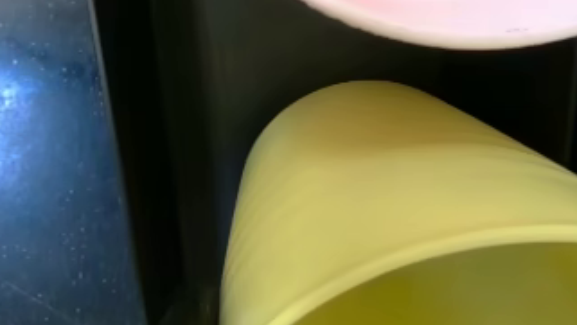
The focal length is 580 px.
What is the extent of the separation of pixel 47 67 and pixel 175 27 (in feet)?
0.109

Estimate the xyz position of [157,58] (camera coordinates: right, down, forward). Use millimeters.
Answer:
(-32, -25, 138)

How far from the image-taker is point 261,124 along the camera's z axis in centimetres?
15.1

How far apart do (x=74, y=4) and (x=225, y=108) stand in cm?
4.5

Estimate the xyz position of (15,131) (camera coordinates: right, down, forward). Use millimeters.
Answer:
(-69, -8, 138)

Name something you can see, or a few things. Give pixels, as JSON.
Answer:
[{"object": "yellow cup", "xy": [435, 266]}]

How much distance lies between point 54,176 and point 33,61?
30 mm

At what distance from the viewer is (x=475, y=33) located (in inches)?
2.70

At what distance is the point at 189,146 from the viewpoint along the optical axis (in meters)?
0.147

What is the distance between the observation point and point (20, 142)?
13.9 centimetres

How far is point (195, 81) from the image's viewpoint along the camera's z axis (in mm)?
143

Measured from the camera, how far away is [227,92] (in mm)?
146

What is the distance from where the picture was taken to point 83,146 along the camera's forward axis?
0.144 meters

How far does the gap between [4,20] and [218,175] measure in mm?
66

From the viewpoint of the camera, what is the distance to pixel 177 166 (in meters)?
0.148
